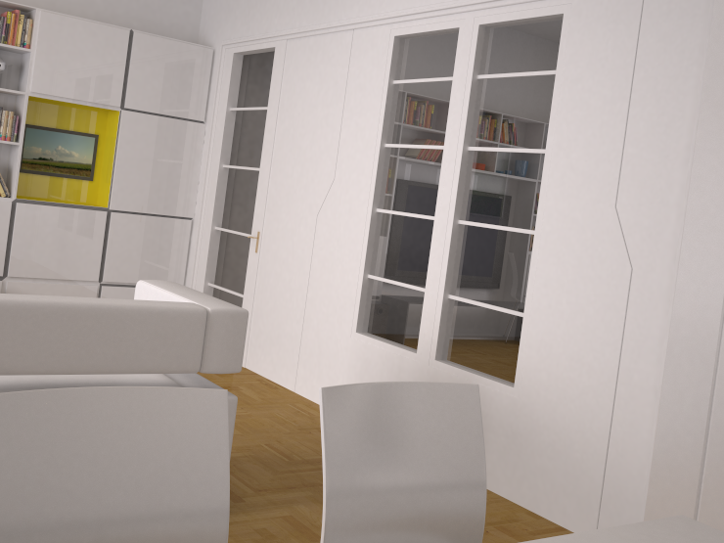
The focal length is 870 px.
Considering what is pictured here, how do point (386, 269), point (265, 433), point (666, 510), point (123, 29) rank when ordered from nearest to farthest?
point (666, 510) < point (265, 433) < point (386, 269) < point (123, 29)

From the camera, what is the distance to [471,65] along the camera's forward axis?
15.3 ft

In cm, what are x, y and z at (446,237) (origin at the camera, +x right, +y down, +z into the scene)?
(46, -19, 476)

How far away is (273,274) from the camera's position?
626 centimetres

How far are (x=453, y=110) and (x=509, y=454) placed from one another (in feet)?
6.08

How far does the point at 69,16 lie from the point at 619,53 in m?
4.49

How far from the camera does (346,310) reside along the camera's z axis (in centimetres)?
549

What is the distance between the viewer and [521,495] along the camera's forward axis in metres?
4.22

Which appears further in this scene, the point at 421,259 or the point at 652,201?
the point at 421,259

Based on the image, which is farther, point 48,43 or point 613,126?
point 48,43

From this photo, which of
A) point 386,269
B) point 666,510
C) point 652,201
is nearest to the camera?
point 666,510

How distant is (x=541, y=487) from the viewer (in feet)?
13.5

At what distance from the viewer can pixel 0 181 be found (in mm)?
6522

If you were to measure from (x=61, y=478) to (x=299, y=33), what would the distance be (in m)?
5.00

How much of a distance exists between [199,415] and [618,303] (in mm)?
2522

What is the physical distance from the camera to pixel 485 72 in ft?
15.2

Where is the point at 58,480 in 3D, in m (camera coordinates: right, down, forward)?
(-0.55, 0.38, 1.59)

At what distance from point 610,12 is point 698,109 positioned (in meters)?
0.70

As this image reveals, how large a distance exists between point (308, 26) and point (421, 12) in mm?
1299

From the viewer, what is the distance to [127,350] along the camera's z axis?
3.23m

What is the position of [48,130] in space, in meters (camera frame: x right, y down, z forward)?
(-2.52, -1.13, 6.89)

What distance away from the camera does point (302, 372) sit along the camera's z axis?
586cm
